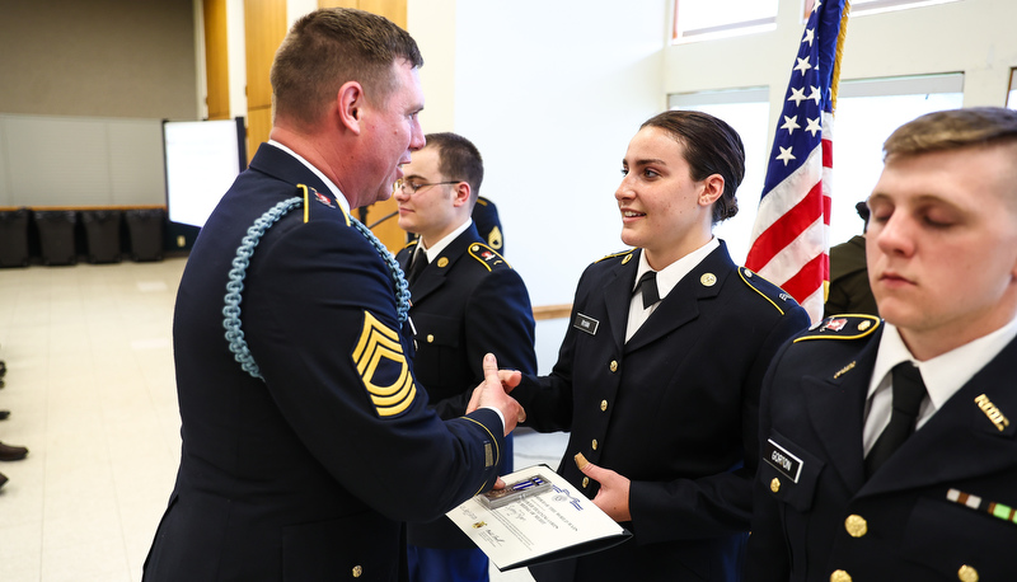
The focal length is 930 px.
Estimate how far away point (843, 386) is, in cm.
93.2
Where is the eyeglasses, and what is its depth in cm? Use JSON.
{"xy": [418, 186], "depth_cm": 181.3}
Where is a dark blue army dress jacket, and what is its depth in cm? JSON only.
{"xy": [463, 337], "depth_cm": 170.7}
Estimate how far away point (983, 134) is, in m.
0.81
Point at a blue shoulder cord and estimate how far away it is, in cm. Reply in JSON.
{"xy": [245, 262], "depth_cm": 96.7}
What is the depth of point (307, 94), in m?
1.08
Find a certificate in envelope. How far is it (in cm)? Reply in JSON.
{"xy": [538, 524], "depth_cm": 112.7}
